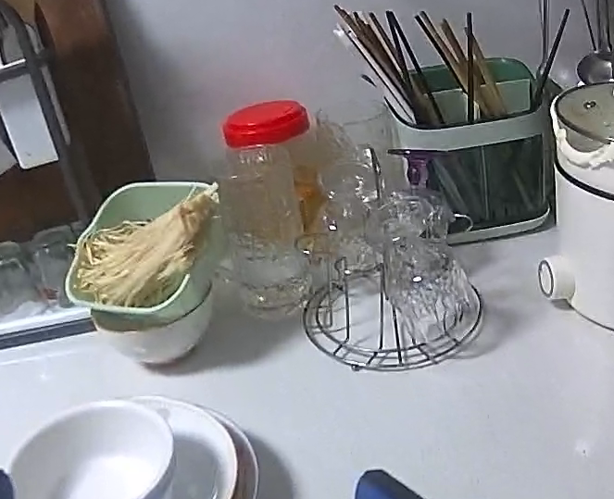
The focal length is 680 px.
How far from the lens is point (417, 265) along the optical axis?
21.76 inches

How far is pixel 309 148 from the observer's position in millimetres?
708

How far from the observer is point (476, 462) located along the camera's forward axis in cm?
47.4

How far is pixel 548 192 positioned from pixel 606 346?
237mm

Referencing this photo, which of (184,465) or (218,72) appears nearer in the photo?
(184,465)

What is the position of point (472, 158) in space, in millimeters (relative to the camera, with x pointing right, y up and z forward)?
(176, 96, 707)

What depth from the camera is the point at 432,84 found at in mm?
708

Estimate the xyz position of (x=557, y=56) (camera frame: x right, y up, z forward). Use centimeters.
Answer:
(29.7, 22.6, 74.4)

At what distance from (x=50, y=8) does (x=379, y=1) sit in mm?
358

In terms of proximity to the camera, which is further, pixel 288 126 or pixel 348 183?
pixel 288 126

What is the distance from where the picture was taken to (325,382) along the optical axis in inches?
22.93

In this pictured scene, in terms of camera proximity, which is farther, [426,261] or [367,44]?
[367,44]

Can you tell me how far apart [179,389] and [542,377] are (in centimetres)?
32.0

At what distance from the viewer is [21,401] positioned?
2.018 feet

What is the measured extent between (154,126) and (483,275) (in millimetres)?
403

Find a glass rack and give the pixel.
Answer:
(395, 292)

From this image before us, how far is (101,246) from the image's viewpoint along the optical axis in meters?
0.62

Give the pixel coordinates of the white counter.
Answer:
(592, 447)

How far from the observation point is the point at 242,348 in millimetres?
643
